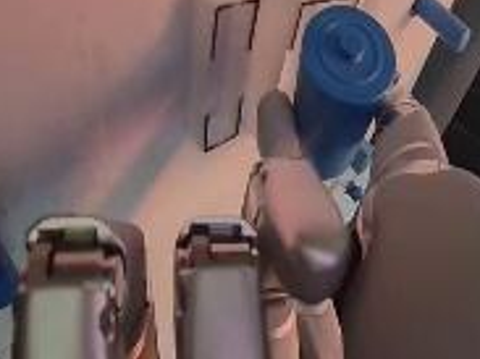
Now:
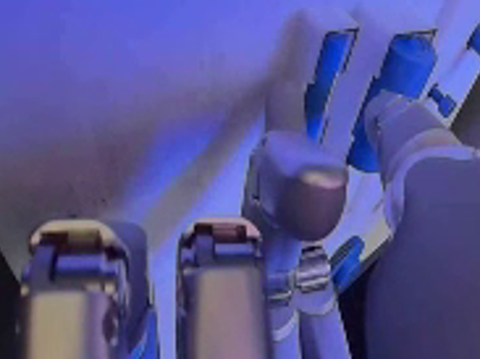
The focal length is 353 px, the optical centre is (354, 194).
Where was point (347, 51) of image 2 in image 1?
[250, 23]
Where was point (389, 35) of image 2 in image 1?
[300, 2]
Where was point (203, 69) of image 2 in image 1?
[87, 61]
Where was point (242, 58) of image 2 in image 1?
[131, 45]
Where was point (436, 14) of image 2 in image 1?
out of view
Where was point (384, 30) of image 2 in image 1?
out of view
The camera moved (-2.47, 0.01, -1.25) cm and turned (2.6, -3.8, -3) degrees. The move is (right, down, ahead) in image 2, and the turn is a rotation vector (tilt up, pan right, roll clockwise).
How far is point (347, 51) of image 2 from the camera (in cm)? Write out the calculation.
In image 1: (250, 23)
Lens distortion: too large to triangulate
Depth ≈ 13.7 cm
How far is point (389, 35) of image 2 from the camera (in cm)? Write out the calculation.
In image 1: (300, 2)
Lens distortion: too large to triangulate
Depth ≈ 14.6 cm
